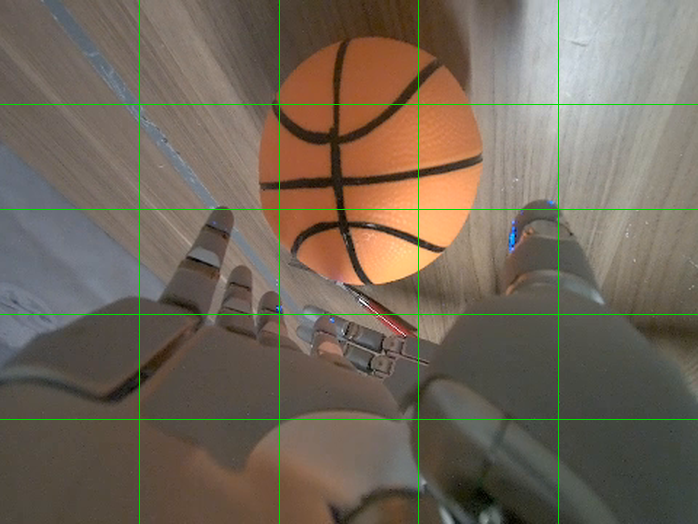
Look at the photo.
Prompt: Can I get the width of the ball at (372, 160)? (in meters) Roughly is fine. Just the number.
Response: 0.10

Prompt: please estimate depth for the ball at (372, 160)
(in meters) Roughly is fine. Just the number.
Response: 0.12

